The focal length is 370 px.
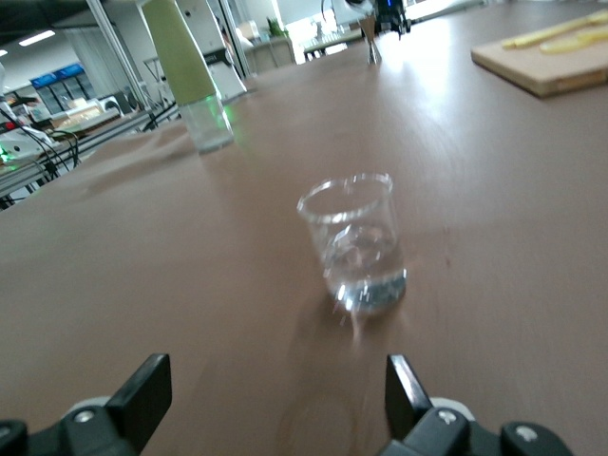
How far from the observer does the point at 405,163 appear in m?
0.348

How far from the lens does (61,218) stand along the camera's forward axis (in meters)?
0.532

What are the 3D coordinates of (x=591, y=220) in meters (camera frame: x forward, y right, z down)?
(0.205, 0.160, -0.005)

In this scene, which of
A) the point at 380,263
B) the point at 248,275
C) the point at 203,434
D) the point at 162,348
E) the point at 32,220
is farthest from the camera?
the point at 32,220

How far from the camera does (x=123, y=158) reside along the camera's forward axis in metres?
0.829

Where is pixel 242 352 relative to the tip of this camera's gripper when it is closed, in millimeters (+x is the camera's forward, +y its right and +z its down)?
(31, -23, 6)

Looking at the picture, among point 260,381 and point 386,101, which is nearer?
point 260,381

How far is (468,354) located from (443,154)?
0.231m

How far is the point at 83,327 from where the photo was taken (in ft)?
0.861

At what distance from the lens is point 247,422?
0.519ft

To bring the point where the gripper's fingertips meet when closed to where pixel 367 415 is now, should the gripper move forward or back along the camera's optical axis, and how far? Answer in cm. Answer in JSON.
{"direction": "back", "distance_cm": 1.8}

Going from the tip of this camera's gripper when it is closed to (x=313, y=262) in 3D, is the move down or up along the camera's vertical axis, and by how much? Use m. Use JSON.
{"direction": "up", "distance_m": 0.037}

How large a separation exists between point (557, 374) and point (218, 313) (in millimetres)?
177

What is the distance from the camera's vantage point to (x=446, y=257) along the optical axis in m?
0.214

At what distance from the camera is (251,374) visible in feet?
0.592

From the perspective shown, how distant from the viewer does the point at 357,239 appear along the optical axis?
0.189 metres

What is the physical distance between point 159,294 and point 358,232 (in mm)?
166

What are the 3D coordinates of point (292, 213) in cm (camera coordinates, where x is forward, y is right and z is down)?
(32.6, -1.3, -1.4)

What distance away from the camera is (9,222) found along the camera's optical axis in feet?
1.995

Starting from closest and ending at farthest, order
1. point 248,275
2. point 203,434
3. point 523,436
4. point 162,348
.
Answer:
1. point 523,436
2. point 203,434
3. point 162,348
4. point 248,275

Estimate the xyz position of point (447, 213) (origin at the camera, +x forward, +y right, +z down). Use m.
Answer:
(0.254, 0.098, -0.011)

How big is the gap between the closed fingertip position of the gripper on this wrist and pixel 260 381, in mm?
20

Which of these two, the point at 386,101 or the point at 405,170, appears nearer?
the point at 405,170

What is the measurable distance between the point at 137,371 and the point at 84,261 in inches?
11.43

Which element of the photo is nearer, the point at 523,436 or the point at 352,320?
the point at 523,436

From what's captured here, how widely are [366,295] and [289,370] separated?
54 mm

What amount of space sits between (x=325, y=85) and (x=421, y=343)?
816 millimetres
